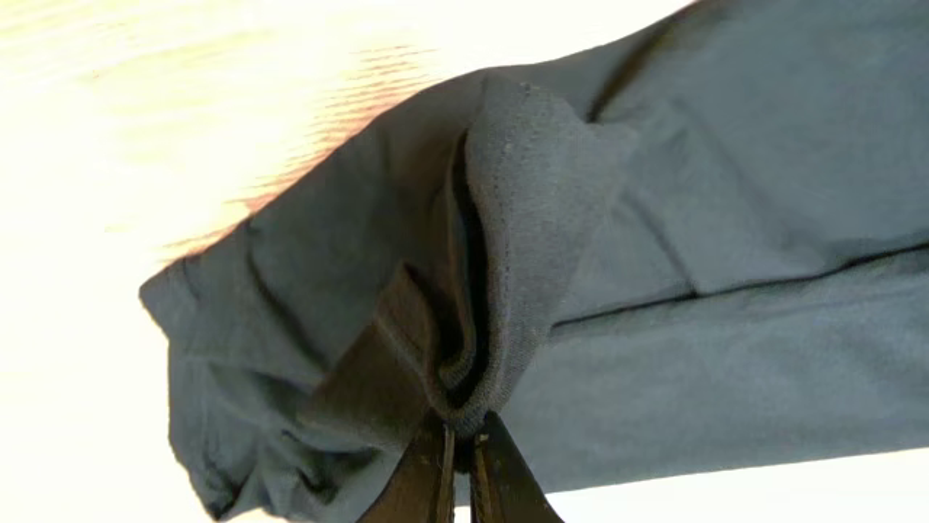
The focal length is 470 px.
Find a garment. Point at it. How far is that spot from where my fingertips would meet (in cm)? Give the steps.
Where the fingertips would meet: at (461, 429), depth: about 9.5 cm
Garment: at (601, 249), depth: about 27.2 cm
Forward = object depth - fingertip depth = 27.2 - 9.5 = 17.7 cm
Right of the fingertips: about 7.9 cm
Down from the fingertips: about -4.2 cm
Straight-line distance = sqrt(forward^2 + right^2 + down^2) = sqrt(17.7^2 + 7.9^2 + (-4.2)^2) = 19.8 cm
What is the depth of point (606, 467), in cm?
31.3
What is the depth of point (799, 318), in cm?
28.1
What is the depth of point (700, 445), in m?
0.308
